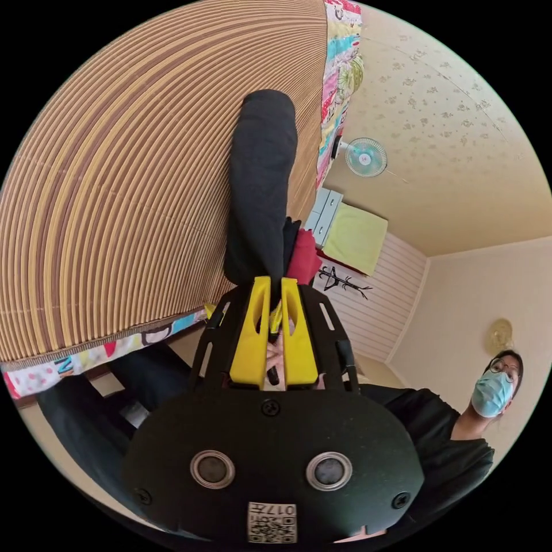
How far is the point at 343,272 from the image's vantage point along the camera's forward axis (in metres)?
2.559

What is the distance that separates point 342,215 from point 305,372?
2.605 metres

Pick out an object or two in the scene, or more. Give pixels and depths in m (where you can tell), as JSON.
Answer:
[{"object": "pale blue drawer cabinet", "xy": [323, 212], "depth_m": 2.144}, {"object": "brown-and-tan striped bamboo mat", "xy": [127, 190]}, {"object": "yellow-green cloth", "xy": [355, 237], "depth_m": 2.272}, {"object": "small white-and-teal wall fan", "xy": [366, 156]}]

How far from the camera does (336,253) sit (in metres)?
2.341

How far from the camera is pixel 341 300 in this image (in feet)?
8.570

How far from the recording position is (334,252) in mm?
2341

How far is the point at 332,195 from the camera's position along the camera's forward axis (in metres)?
2.098

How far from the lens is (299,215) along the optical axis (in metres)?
0.969

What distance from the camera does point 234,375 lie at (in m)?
0.062

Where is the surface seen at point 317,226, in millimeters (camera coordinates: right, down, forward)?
(557, -778, 2183)

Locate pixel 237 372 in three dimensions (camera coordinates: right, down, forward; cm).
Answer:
(-1.8, 3.9, 6.2)

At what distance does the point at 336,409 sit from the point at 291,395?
0.017 metres

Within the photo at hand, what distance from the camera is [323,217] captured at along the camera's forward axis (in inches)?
84.86

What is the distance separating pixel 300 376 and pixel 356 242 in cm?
259.9
